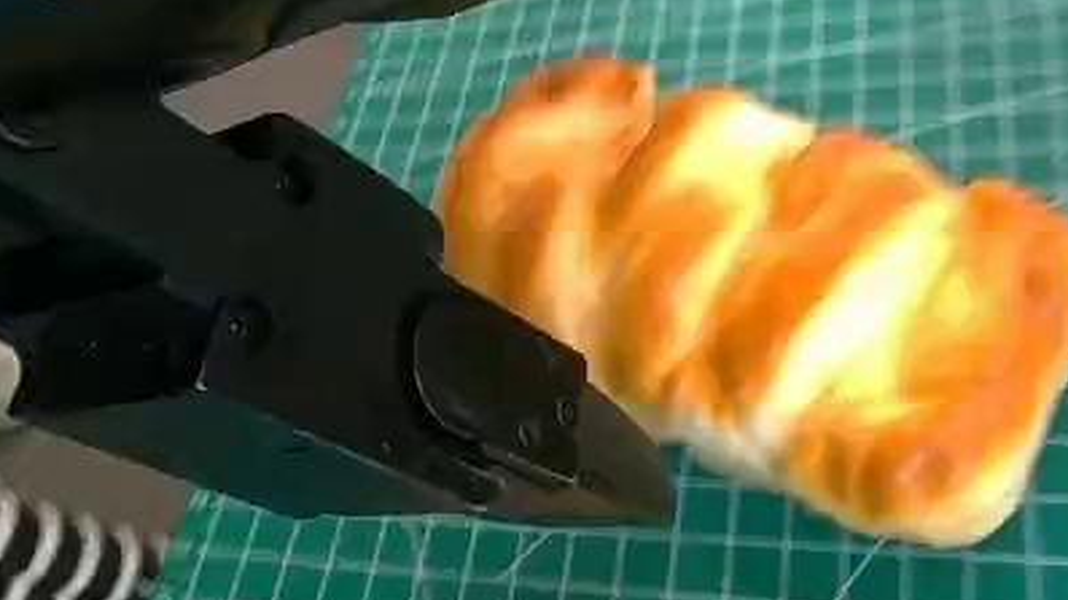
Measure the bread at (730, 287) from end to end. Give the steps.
Physical size ≈ 11.0 cm
Edge pixels: (442, 189), (1056, 398)
Size in the image = √((1056 − 442)² + (398 − 189)²) = 649 px
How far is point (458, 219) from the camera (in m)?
0.192
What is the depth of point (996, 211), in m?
0.168
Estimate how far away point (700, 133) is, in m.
0.183
